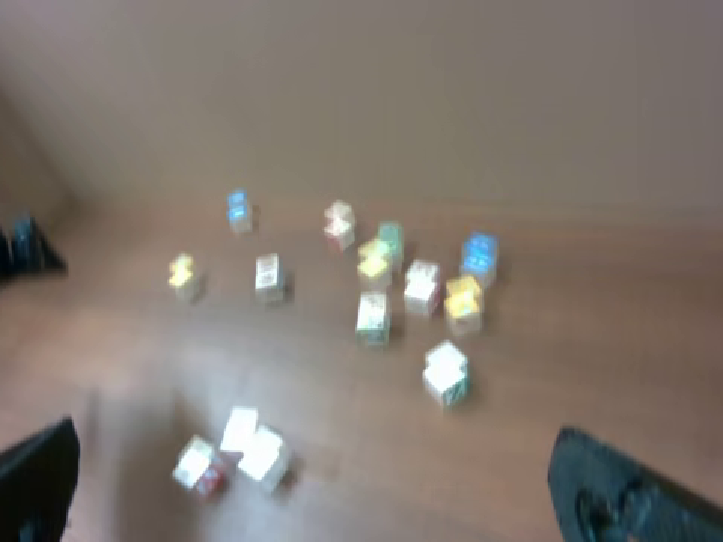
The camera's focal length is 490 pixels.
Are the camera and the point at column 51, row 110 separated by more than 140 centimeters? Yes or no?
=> no
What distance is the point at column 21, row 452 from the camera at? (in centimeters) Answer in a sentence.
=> From the lens, the point at column 21, row 452 is about 7.3 centimeters away.
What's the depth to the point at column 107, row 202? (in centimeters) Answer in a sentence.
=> The camera sees the point at column 107, row 202 at a depth of 96.0 centimeters.
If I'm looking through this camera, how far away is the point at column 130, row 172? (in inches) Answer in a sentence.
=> The distance from the camera to the point at column 130, row 172 is 34.4 inches.
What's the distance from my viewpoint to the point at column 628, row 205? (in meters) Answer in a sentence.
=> Along the camera's viewing axis, the point at column 628, row 205 is 0.603 meters out.
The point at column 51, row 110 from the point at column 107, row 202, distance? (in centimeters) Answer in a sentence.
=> Measured in 3D, the distance from the point at column 51, row 110 to the point at column 107, row 202 is 20.7 centimeters.
